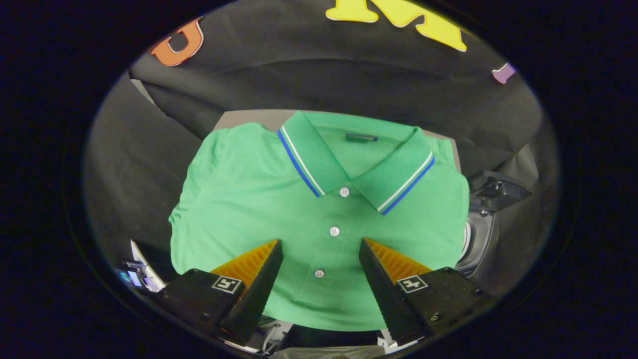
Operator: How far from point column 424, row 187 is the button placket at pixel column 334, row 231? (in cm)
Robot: Approx. 10.2 centimetres.
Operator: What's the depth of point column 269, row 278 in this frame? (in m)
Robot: Approx. 0.093 metres.
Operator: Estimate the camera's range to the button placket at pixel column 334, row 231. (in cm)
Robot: Approx. 13.8 centimetres.
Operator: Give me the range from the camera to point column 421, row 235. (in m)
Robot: Approx. 0.125 metres.
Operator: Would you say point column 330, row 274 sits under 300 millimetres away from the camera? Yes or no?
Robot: Yes.
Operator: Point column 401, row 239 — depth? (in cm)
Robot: Approx. 12.7 centimetres.
